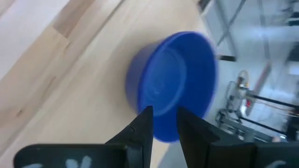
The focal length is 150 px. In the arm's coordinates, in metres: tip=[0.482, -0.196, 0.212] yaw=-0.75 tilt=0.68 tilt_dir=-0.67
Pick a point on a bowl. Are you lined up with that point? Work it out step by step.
Bowl: at (177, 79)
Spot straight below the gripper: (137, 96)
Gap right in the picture ≈ 0.090 m
Gap up in the picture ≈ -0.007 m, ignoring height (the point only appears above the landing spot because of the viewpoint)
Picture right, in the arm's axes = (cos(yaw), sin(yaw)) = (cos(-0.75), sin(-0.75)) = (0.732, -0.682)
Picture up, in the arm's axes = (-sin(yaw), cos(yaw)) = (0.682, 0.732)
Move = gap right · picture right + gap up · picture up = 0.090 · (0.732, -0.682) + (-0.007) · (0.682, 0.732) = (0.061, -0.067) m
Target = tip + move = (0.482, -0.196) + (0.061, -0.067) = (0.543, -0.263) m
Length of the move = √(0.061² + (-0.067)²) = 0.091 m
Lined up (within 0.02 m)? 0.091 ≥ 0.02, so no
